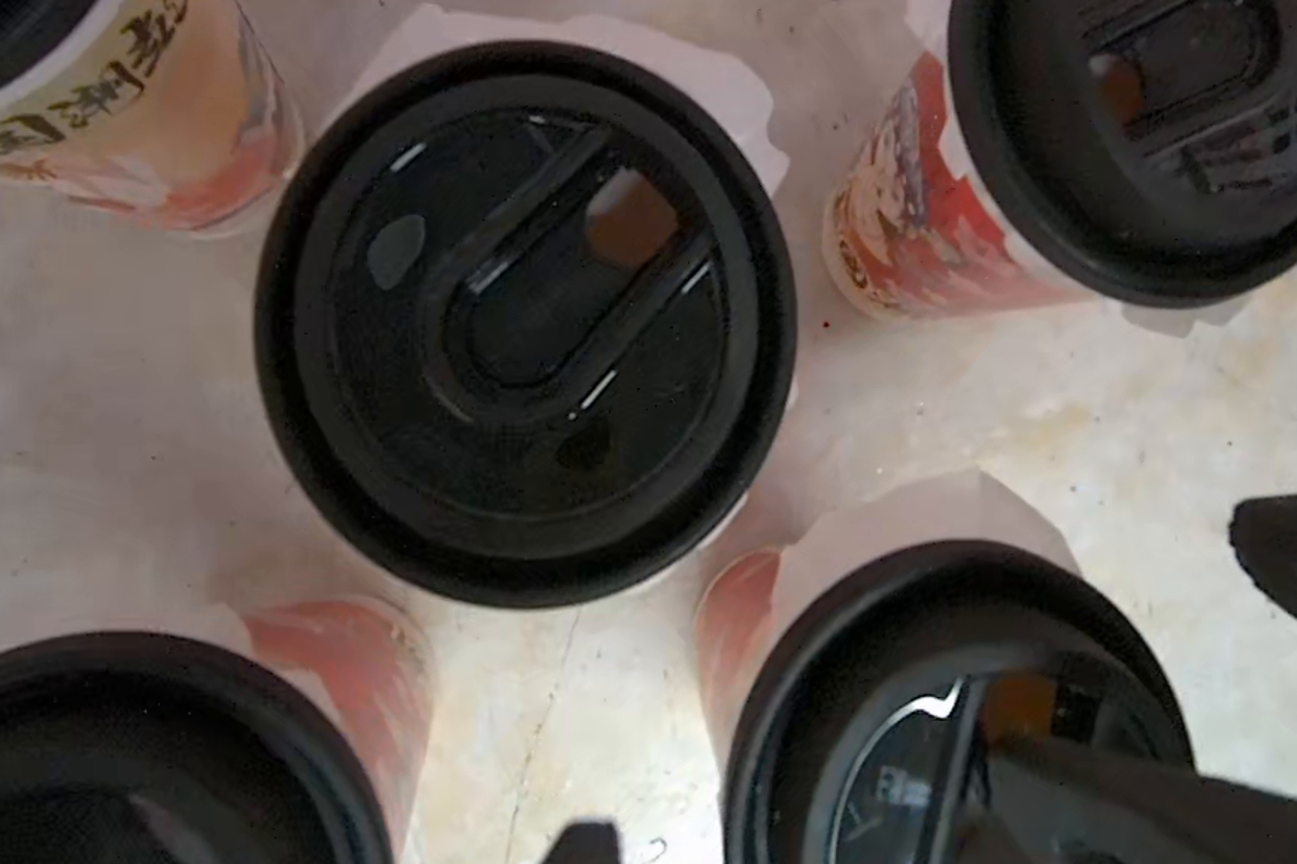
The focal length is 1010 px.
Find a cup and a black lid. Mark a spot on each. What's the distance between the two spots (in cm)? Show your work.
Cup: at (1115, 138), depth ≈ 17.5 cm
Black lid: at (529, 267), depth ≈ 16.1 cm
Gap in the image plane ≈ 10.1 cm
Depth gap = 17.5 - 16.1 = 1.4 cm
Distance = √(gap in the image plane² + depth gap²) = √(10.1² + 1.4²) = 10.2 cm
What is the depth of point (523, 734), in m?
0.322
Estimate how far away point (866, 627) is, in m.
0.171
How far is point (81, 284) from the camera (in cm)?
31.2
